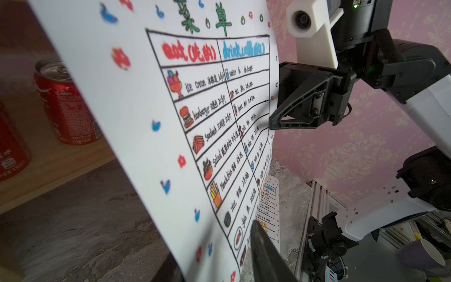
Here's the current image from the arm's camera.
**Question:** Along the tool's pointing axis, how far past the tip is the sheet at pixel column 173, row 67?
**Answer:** 1.1 centimeters.

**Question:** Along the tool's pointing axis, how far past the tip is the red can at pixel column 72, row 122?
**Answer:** 15.2 centimeters.

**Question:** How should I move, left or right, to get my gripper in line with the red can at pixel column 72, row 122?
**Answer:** Left.

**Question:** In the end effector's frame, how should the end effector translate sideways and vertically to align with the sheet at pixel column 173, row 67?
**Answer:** Left: 2.2 centimeters, up: 8.3 centimeters.

